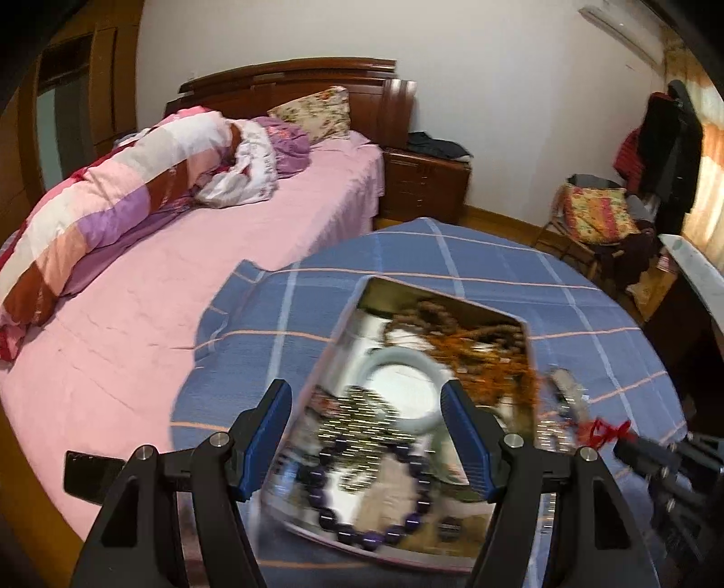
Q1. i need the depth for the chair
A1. 1092 millimeters

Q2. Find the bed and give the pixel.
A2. (136,294)

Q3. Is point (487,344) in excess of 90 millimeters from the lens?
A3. yes

